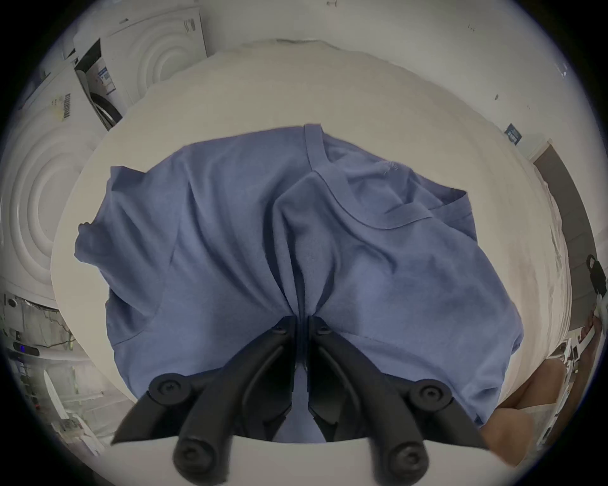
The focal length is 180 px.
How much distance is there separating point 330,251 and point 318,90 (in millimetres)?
275

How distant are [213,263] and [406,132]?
0.30 meters

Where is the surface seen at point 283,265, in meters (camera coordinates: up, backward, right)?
(-0.017, -0.132, -0.016)

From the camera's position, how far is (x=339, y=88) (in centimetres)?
23.6

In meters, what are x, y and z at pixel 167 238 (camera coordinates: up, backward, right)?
(0.005, -0.141, -0.133)

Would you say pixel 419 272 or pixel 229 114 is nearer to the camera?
pixel 419 272

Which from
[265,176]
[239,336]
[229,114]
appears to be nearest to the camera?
[239,336]

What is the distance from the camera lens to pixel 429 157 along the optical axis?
0.19 meters

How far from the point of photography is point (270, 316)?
0.13 metres

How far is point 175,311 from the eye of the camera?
0.13 m

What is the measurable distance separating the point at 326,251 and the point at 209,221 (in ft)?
0.33

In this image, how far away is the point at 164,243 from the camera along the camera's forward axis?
0.460ft

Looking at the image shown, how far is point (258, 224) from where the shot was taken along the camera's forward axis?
0.459 ft

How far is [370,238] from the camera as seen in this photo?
138mm

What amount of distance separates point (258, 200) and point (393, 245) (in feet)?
0.39

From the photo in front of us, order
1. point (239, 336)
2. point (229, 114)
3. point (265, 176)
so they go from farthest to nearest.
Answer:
point (229, 114), point (265, 176), point (239, 336)

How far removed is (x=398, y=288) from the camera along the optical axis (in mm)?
134

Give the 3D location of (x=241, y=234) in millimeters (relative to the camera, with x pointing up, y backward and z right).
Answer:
(7, -139, -50)

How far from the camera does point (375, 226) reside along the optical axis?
0.461 feet

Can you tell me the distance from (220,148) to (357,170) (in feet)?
0.45
